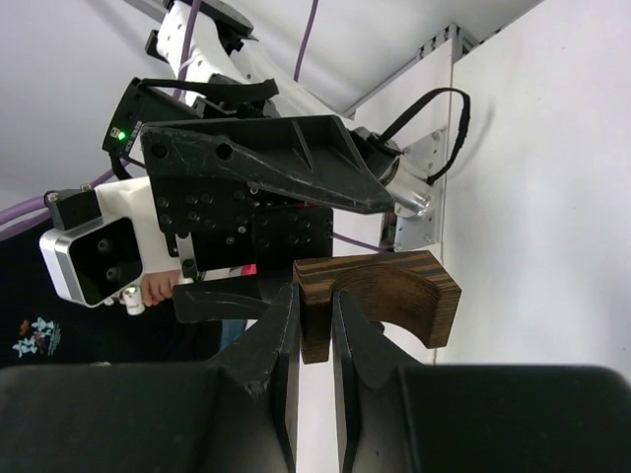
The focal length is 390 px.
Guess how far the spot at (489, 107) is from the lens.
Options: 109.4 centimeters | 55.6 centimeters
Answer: 55.6 centimeters
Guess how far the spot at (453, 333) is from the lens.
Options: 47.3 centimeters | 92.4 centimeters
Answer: 47.3 centimeters
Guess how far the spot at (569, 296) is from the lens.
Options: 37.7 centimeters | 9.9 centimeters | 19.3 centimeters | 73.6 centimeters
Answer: 37.7 centimeters
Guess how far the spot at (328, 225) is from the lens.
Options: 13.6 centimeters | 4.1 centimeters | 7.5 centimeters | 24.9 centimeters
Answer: 24.9 centimeters
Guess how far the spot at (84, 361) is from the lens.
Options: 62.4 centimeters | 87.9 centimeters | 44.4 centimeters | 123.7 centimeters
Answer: 87.9 centimeters
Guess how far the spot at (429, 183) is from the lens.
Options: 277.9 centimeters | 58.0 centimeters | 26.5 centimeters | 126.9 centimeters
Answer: 58.0 centimeters
